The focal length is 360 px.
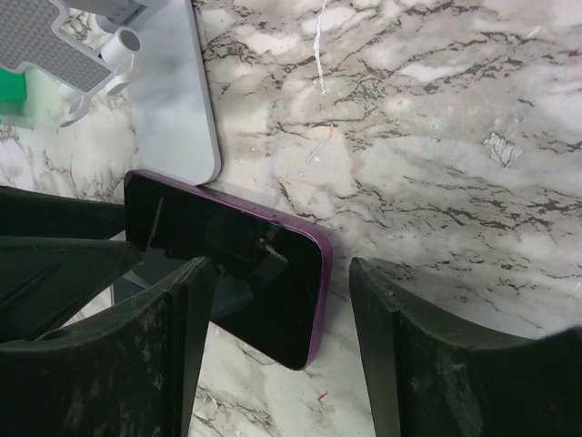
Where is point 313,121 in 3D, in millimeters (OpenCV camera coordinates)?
(8, -43, 156)

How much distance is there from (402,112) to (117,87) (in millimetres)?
119

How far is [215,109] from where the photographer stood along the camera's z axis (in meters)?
0.189

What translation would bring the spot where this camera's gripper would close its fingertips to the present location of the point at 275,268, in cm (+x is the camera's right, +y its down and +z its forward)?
(-0.2, 0.2, 1.4)

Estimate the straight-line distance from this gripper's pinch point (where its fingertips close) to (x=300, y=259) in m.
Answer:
0.011

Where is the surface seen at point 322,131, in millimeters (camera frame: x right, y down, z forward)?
(12, -39, 154)

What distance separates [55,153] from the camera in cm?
31.3

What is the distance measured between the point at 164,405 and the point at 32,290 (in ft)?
0.369

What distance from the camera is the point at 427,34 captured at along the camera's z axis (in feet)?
0.407

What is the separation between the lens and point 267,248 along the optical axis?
0.164m

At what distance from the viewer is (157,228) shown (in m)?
0.210

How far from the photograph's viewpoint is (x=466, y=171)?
12.3 cm

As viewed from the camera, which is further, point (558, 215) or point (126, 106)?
point (126, 106)

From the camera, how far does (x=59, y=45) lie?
0.499 ft

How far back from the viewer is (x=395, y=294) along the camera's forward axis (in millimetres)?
100

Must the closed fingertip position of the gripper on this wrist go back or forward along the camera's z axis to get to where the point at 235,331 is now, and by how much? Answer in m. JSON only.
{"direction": "forward", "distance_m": 0.038}

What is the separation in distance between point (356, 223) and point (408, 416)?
8.4 centimetres

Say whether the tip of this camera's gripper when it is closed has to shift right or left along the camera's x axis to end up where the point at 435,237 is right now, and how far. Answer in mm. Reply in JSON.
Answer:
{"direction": "right", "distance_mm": 58}

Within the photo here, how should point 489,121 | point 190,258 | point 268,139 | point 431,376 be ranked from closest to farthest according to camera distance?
point 431,376 < point 489,121 < point 268,139 < point 190,258

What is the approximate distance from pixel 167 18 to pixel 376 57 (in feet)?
0.413

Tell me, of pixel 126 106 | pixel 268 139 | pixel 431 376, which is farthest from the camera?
pixel 126 106

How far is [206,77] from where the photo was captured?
19.0cm

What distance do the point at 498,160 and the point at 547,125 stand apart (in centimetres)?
1.6

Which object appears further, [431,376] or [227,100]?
[227,100]

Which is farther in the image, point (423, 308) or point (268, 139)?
point (268, 139)

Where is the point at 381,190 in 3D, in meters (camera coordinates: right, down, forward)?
(0.035, -0.012, 0.142)

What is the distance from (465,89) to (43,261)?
191 millimetres
